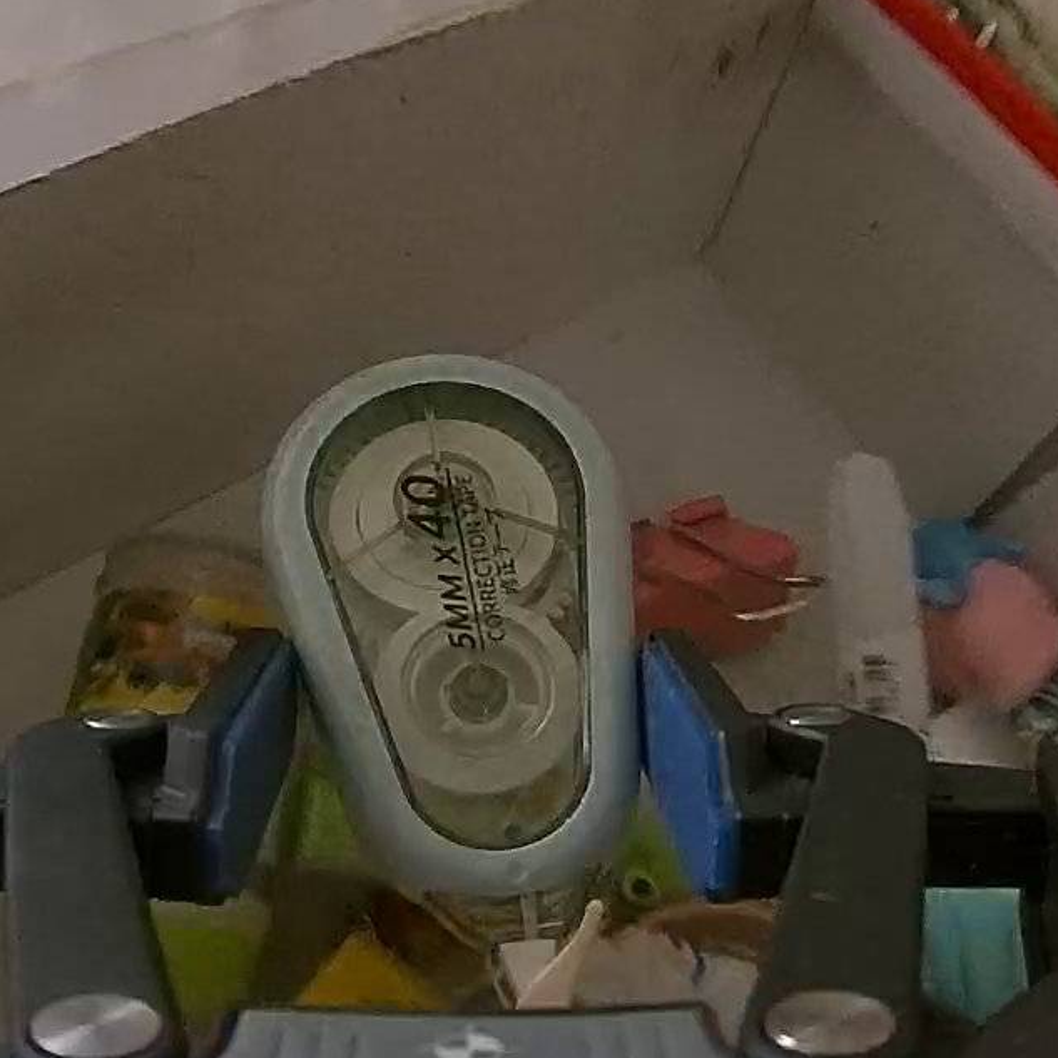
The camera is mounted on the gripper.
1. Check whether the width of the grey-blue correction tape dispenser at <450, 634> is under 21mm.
nope
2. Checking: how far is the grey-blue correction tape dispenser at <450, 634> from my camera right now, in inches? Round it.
6in
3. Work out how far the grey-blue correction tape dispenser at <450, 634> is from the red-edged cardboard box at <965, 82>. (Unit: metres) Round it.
0.15m
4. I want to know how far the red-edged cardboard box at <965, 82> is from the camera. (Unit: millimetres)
223mm
